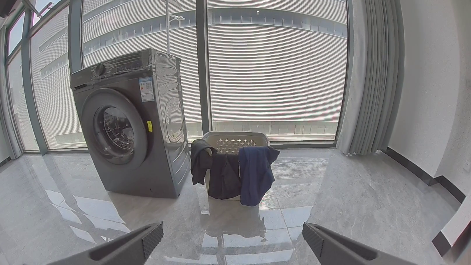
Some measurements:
Which object has the greater depth, the beige laundry basket or the black garment near (223, 175)? beige laundry basket
From where this photo was taken, how far away is the navy blue garment near (256, 175) (m)? 0.712
Tell me the width of the navy blue garment near (256, 175) in the real world. (Unit: m) 0.161
